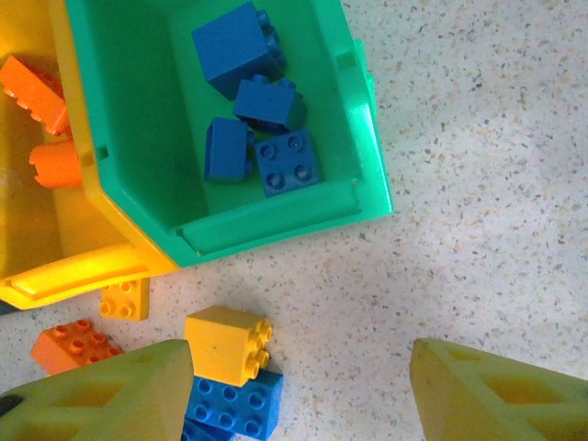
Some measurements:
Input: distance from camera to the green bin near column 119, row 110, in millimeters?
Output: 169 millimeters
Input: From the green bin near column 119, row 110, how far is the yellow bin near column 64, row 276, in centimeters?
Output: 11.0 centimeters
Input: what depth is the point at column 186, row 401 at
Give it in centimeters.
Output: 9.0 centimeters
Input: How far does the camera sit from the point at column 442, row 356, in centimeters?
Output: 7.7 centimeters
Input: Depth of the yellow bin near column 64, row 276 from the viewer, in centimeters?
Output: 21.2 centimeters
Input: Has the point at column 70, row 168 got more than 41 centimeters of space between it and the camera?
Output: no
